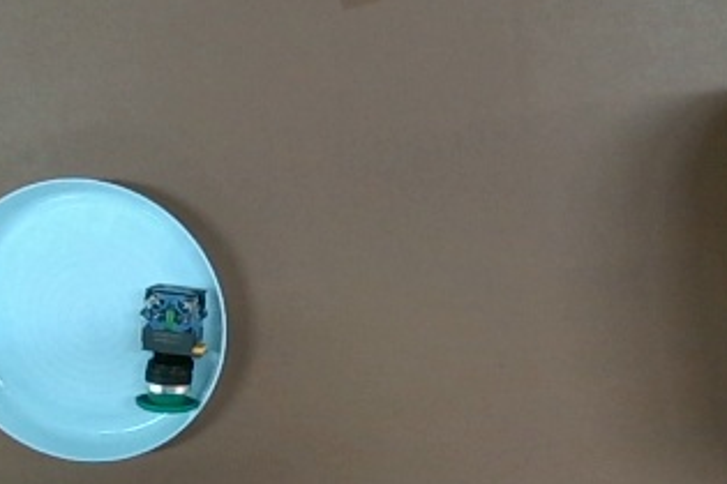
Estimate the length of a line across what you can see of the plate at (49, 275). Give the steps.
True size ≈ 18.2 cm
Edges: (83, 180), (83, 459)
Size in the image = 459 - 180 = 279 px
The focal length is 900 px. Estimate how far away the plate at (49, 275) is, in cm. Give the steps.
Distance = focal length * true size / size in the image = 900 * 18.2 / 279 = 58.7 cm
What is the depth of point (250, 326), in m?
0.583
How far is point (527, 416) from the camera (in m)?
0.586
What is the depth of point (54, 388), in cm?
59.7
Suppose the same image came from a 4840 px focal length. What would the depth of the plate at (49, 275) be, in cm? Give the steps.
Distance = focal length * true size / size in the image = 4840 * 18.2 / 279 = 315.7 cm
